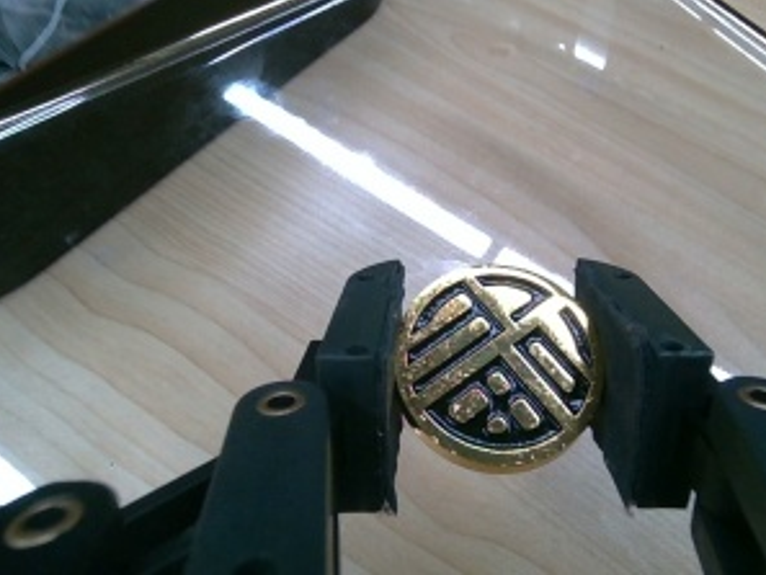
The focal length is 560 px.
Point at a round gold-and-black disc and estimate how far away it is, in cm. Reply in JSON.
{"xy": [493, 364], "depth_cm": 8.8}
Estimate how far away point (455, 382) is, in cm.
8.7
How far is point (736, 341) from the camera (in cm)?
19.1
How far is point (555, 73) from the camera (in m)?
0.251
